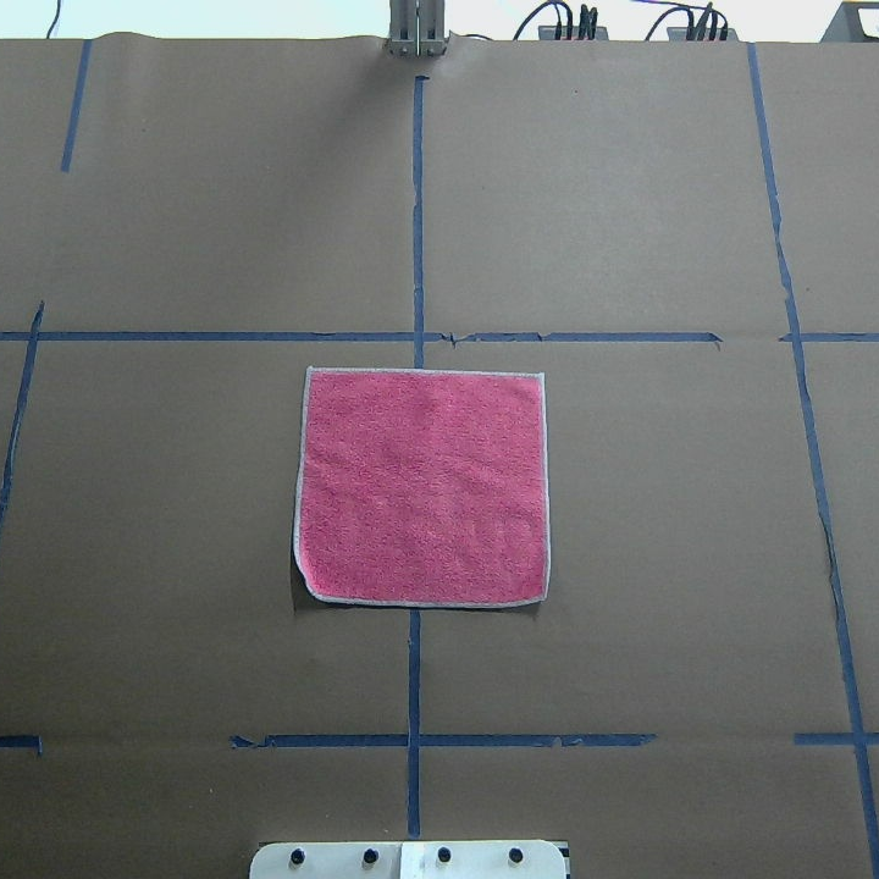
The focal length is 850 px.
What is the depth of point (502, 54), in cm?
103.3
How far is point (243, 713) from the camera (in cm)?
76.4
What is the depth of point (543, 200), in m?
0.964
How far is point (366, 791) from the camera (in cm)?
73.8
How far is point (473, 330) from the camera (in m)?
0.898
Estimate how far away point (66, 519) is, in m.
0.822
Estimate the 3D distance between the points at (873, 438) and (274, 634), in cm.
62.0
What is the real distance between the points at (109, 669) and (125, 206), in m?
0.500
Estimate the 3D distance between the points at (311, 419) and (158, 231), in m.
0.288
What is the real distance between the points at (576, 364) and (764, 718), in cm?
38.1
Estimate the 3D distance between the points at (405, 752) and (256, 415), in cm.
35.5
